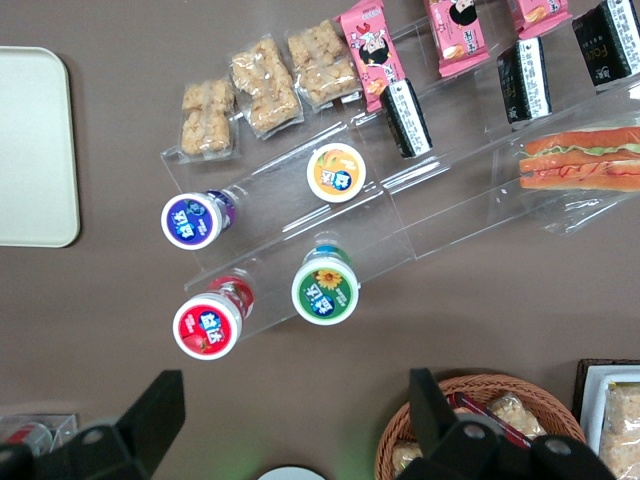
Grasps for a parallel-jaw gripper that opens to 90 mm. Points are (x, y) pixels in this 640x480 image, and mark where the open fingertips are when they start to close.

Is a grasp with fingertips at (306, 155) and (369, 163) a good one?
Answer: Yes

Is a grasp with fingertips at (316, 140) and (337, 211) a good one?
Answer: Yes

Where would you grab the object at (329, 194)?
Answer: [[302, 155], [369, 190]]

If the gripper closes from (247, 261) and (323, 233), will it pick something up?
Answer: No

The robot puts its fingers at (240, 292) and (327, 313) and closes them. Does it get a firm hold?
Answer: No

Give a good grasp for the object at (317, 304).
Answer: [[283, 278], [369, 285]]

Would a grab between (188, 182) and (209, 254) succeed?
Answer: Yes

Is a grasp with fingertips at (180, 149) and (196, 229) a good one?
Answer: No

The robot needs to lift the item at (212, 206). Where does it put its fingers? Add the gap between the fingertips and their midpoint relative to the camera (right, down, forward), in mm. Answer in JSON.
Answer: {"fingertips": [[187, 183], [212, 252]], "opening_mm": 75, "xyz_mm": [-128, -23, 398]}

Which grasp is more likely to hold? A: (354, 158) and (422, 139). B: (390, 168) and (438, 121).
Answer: B

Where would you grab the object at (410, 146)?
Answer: [[380, 132], [427, 113]]

